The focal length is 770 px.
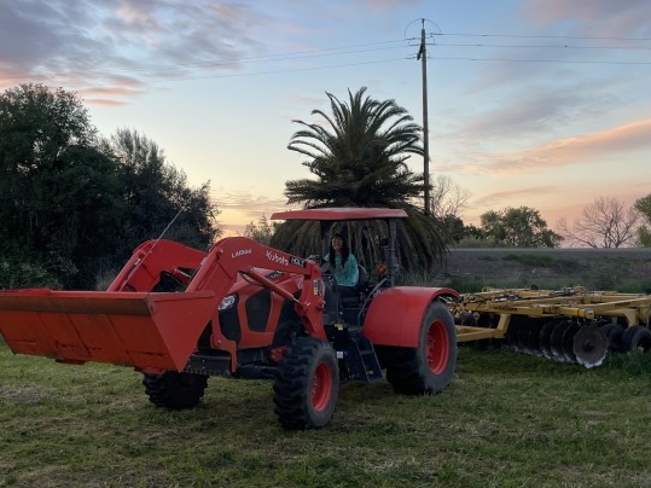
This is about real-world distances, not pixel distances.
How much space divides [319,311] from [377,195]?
1290cm

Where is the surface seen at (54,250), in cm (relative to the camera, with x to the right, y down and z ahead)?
(-936, 23, 2617)

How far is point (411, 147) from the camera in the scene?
843 inches

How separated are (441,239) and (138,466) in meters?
15.7

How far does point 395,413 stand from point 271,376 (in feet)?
4.79

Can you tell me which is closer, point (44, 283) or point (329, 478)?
point (329, 478)

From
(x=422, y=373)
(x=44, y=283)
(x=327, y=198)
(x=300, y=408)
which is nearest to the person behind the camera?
(x=300, y=408)

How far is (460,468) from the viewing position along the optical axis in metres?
5.89

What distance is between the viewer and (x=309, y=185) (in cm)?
2051

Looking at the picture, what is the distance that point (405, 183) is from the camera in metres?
20.6

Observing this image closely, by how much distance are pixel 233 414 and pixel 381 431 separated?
66.2 inches

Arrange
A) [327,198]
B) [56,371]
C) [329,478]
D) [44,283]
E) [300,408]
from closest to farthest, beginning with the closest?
[329,478]
[300,408]
[56,371]
[327,198]
[44,283]

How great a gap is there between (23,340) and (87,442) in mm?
1069

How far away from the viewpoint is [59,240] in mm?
26427

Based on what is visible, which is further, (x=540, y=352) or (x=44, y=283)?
(x=44, y=283)

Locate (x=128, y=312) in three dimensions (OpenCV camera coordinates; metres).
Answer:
(-1.50, 0.52, 5.82)

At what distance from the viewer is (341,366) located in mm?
8127

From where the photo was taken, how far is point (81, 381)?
32.2ft

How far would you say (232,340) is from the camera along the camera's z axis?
703cm

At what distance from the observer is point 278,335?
7631 mm

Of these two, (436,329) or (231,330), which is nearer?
(231,330)

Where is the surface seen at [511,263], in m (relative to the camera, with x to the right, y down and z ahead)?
(6.97, 0.75, 29.65)

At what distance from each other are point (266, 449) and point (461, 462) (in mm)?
1602
